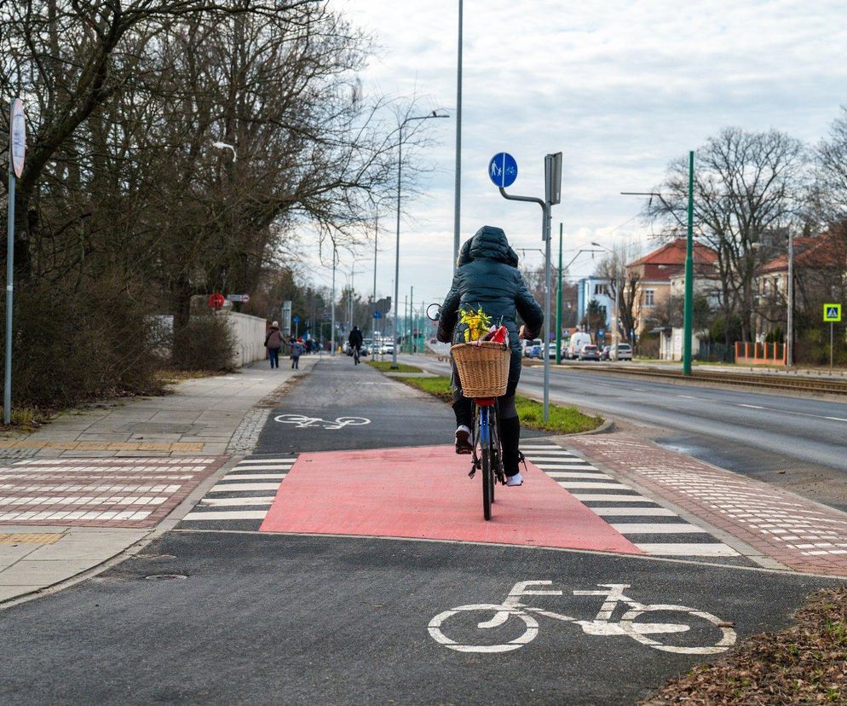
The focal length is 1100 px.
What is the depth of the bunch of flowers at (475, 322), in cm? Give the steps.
Edges: (475, 309), (475, 342)
Actual size ≈ 22.8 cm
Size in pixels = 342 − 309 = 33 px
Distance = focal length × actual size / size in pixels = 1100 × 22.8 / 33 = 760.0 cm
